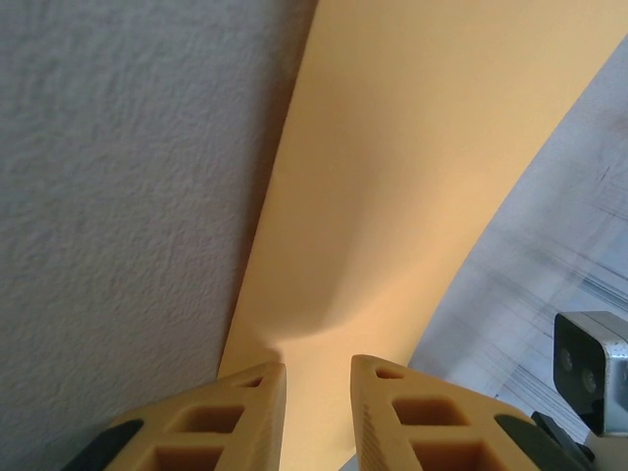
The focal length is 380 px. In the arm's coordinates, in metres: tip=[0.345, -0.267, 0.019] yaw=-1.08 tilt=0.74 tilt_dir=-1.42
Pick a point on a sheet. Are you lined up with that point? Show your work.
Sheet: at (392, 196)
Spot straight below the gripper: (299, 358)
Offset right in the picture ≈ 0.027 m
Offset up in the picture ≈ 0.038 m
Picture right, in the arm's axes = (cos(yaw), sin(yaw)) = (cos(-1.08), sin(-1.08)) = (0.471, -0.882)
Picture up, in the arm's axes = (-sin(yaw), cos(yaw)) = (0.882, 0.471)
Move = offset right * picture right + offset up * picture up = 0.027 * (0.471, -0.882) + 0.038 * (0.882, 0.471) = (0.046, -0.006) m
Target = tip + move = (0.345, -0.267) + (0.046, -0.006) = (0.391, -0.273) m
Length of the move = sqrt(0.046^2 + (-0.006)^2) = 0.046 m
Lined up (within 0.02 m)? 0.046 >= 0.02, so no
